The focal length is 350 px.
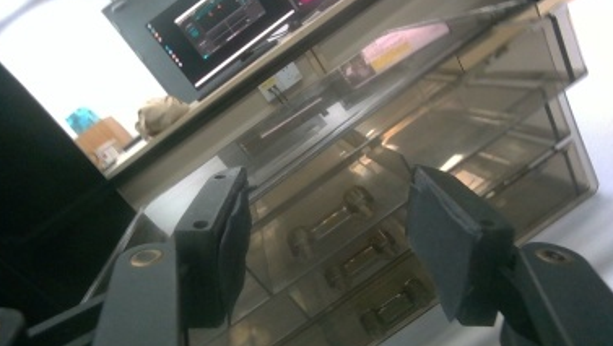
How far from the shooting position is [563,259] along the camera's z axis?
0.215 ft

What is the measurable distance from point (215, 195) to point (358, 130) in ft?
0.25

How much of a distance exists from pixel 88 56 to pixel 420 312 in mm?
3879

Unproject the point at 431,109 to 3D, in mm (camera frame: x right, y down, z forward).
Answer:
(52, -26, 148)

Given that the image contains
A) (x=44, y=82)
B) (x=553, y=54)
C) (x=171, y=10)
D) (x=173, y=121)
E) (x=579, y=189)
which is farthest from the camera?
(x=44, y=82)

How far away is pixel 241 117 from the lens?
4.474 ft

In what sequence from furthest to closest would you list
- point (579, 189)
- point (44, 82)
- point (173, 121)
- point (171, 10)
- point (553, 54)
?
1. point (44, 82)
2. point (171, 10)
3. point (173, 121)
4. point (579, 189)
5. point (553, 54)

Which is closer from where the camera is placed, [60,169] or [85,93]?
[60,169]

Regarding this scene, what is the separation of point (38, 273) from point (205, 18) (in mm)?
1207

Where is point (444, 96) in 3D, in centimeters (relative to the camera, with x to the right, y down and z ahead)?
(5.7, -3.2, 14.7)

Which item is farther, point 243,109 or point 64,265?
point 243,109

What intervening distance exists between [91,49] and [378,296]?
387.5cm

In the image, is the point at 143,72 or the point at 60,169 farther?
the point at 143,72

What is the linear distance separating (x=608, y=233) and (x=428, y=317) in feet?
0.29

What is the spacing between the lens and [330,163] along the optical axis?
146 mm

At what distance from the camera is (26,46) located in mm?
3091

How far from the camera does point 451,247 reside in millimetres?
77

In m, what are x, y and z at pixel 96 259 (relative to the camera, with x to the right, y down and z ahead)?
(-0.662, 0.272, 1.086)

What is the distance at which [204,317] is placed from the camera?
0.08 m

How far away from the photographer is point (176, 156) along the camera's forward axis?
4.431 feet

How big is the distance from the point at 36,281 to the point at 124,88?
2.76 m

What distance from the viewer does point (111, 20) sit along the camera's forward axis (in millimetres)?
3337

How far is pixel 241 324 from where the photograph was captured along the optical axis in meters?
0.16
